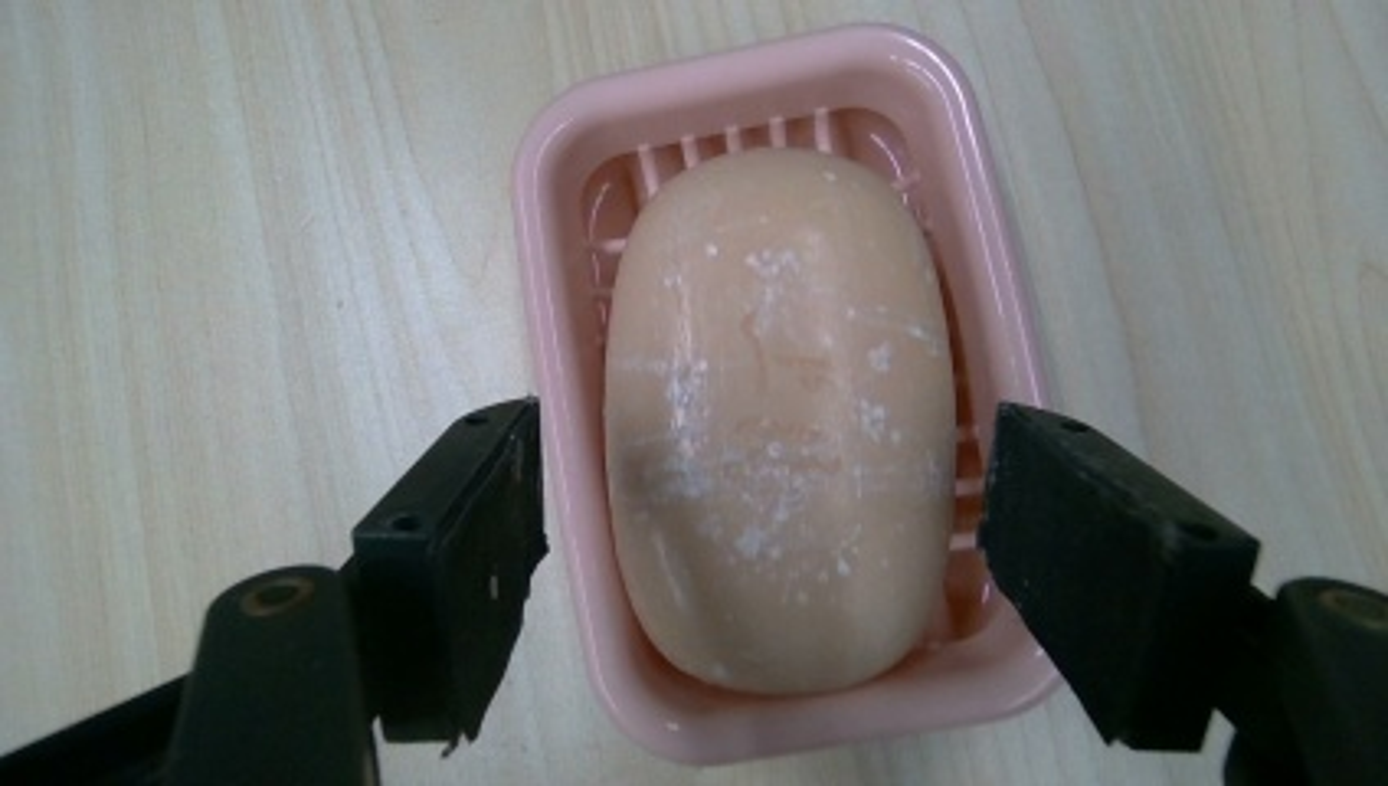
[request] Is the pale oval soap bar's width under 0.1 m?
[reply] yep
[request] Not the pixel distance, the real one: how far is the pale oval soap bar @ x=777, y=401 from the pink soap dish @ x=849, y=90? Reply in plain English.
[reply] Around 0.062 m.
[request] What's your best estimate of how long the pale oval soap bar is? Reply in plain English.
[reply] Roughly 0.089 m at its longest.
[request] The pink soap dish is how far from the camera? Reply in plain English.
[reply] The depth is 0.129 m.
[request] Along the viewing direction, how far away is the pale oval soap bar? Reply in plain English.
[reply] Somewhere near 0.110 m.
